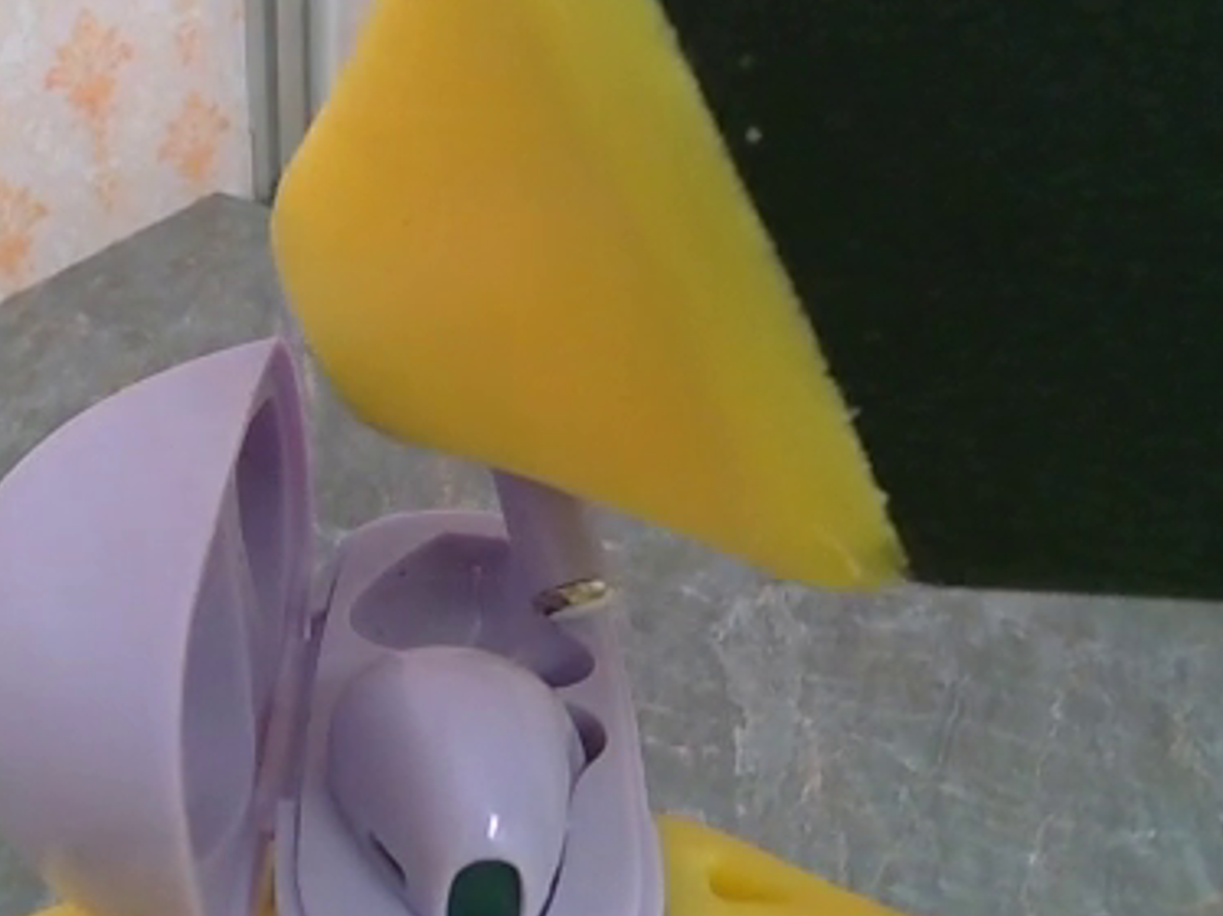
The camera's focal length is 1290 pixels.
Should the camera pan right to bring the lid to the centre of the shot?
no
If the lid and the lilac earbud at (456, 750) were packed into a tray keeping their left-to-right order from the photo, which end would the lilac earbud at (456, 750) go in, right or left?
right
